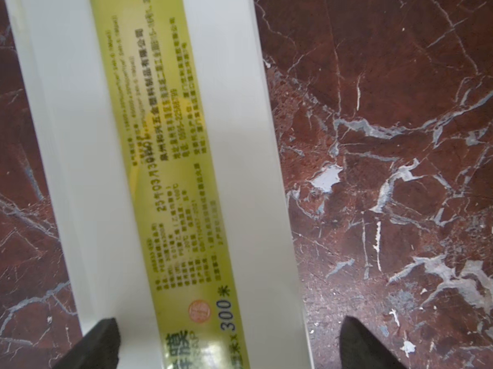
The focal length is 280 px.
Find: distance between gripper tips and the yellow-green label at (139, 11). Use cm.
10.5

